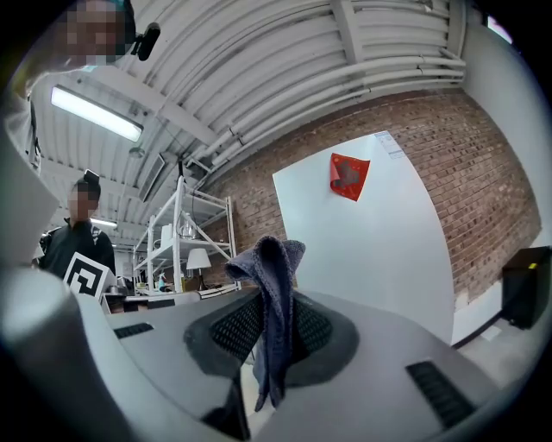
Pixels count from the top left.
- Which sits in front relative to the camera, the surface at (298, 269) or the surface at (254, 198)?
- The surface at (298, 269)
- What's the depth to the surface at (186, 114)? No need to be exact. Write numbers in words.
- One hundred seven centimetres
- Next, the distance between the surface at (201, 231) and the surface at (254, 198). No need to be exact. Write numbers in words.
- Sixty-five centimetres
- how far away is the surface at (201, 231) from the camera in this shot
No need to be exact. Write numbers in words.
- One hundred three centimetres
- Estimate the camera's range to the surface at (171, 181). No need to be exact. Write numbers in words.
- One hundred sixty-four centimetres
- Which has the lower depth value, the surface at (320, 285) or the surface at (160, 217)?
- The surface at (320, 285)
